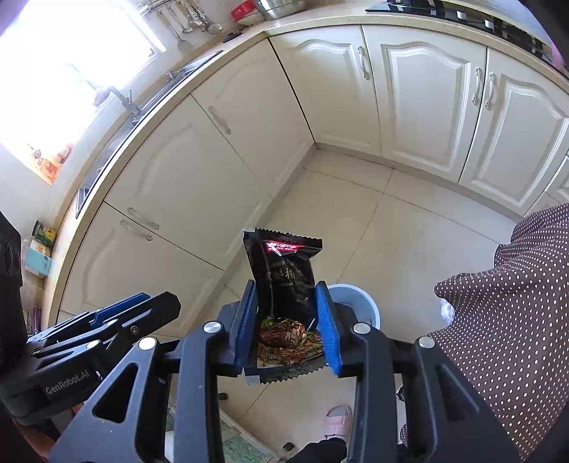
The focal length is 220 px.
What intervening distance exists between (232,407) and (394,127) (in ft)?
4.853

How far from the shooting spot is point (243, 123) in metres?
0.778

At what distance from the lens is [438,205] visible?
0.846 meters

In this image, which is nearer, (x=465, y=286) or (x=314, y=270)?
(x=465, y=286)

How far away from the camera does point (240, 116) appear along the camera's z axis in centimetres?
75.4

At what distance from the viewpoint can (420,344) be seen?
0.061 metres

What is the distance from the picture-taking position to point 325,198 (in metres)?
1.107

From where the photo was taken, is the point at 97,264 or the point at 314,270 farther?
the point at 314,270

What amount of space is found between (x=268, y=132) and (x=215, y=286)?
770 mm

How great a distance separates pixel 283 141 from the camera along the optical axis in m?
1.008

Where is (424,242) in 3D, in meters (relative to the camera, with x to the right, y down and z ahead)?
(0.605, 0.050, 0.812)

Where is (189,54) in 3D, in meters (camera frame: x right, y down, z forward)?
(-0.566, -1.041, 0.883)

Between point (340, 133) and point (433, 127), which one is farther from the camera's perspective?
point (340, 133)

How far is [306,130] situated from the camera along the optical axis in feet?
3.646

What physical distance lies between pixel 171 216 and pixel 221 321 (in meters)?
0.719

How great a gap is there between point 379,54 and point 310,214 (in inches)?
31.81

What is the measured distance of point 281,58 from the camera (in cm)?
73.6

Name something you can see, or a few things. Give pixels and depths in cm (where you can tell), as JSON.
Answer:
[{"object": "brown polka-dot cloth", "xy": [504, 303]}, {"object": "black snack packet", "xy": [284, 270], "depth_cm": 12.1}]
